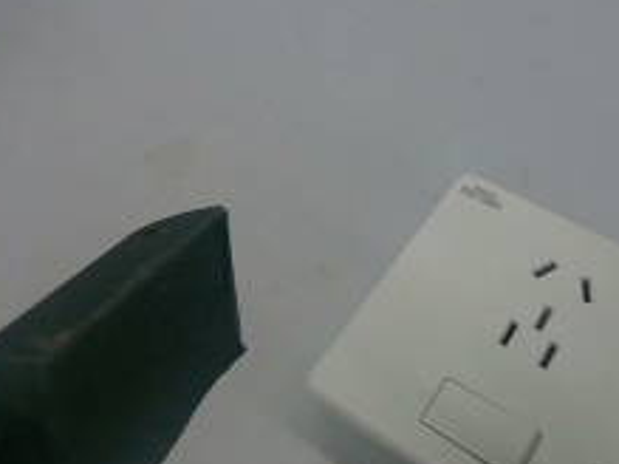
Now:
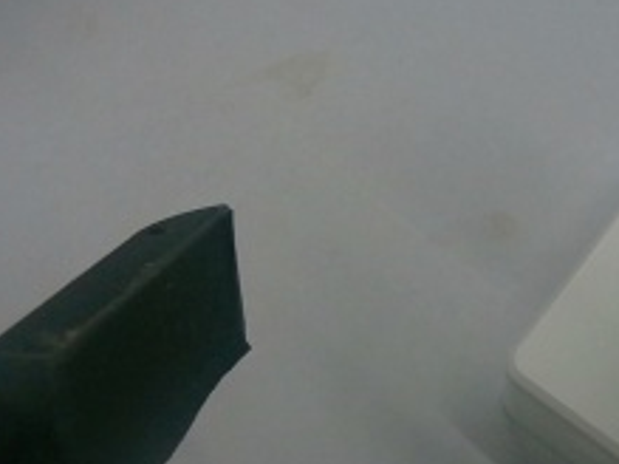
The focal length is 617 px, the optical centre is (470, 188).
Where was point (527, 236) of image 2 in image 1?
[345, 279]
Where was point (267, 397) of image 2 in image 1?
hidden
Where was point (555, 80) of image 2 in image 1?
[375, 149]
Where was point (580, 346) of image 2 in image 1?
[355, 364]
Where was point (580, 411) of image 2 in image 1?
[352, 408]
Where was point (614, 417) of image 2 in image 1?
[373, 410]
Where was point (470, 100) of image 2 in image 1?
[308, 170]
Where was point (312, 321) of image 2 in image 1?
hidden
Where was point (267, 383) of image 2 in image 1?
hidden
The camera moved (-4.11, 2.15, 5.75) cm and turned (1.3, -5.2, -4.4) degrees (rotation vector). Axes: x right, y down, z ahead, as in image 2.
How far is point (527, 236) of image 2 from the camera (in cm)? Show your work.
In image 1: (345, 279)
Lens distortion: small
Without the rotation = (345, 279) rotated by (-1.3, 5.2, 4.4) degrees = (395, 284)
Disparity in x = 395 - 527 = -132 px
Pixels from centre = 395 - 470 = -75 px
Depth = (focal length * move right - pixels from centre * move ahead) / disparity = (617 * (-4.11) - (-75) * 5.75) / (-132) = (-2535.87 - (-431.25)) / (-132) = -2104.62 / (-132) = 15.9 cm
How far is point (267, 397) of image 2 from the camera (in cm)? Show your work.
In image 1: hidden, so can't triangulate
Depth ~ 13.8 cm
